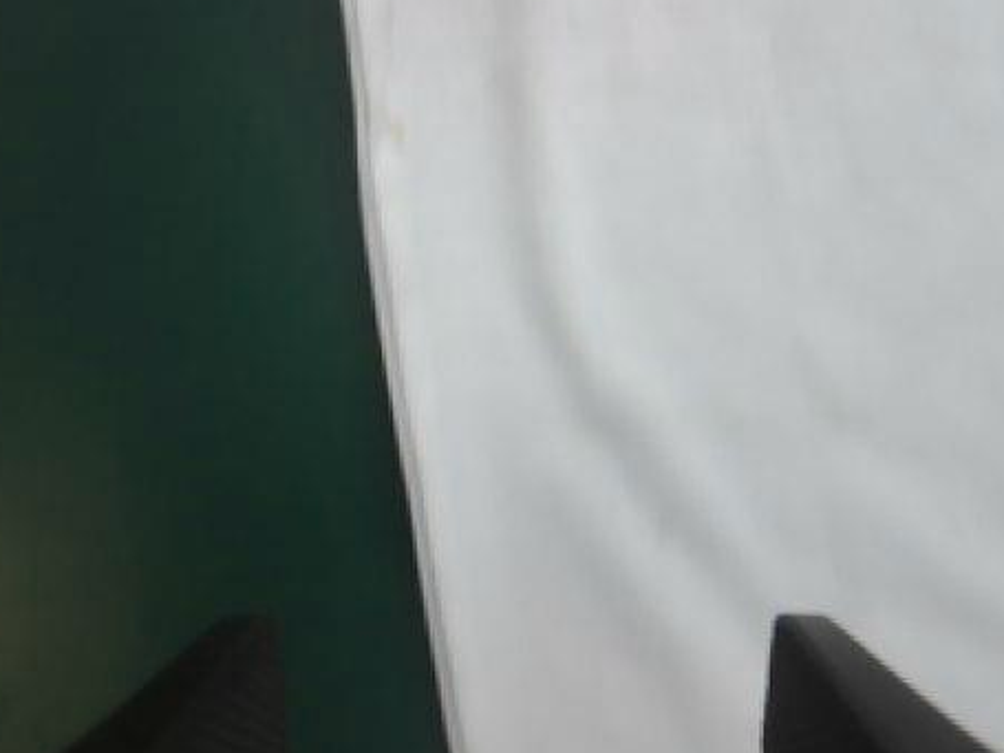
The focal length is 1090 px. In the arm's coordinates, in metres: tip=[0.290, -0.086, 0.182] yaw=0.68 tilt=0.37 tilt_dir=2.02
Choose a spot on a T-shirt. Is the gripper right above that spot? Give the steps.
T-shirt: pixel (819, 327)
Going straight down, the gripper lands at: (484, 557)
Error right in the image ~ 0.073 m
Error up in the image ~ 0.047 m
Image right, in the arm's axes = (cos(yaw), sin(yaw)) = (cos(0.68), sin(0.68)) = (0.778, 0.629)
Image up, in the arm's axes = (-sin(yaw), cos(yaw)) = (-0.629, 0.778)
Move = error right * image right + error up * image up = 0.073 * (0.778, 0.629) + 0.047 * (-0.629, 0.778) = (0.027, 0.082) m
Goal = tip + move = (0.290, -0.086) + (0.027, 0.082) = (0.317, -0.004) m
Distance to move = sqrt(0.027**2 + 0.082**2) = 0.086 m
Lined up (within 0.02 m)? 0.086 >= 0.02, so no
